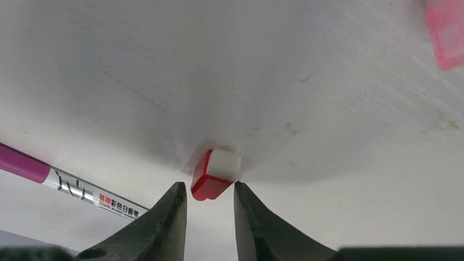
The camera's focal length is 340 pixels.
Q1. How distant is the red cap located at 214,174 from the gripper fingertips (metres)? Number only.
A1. 0.014

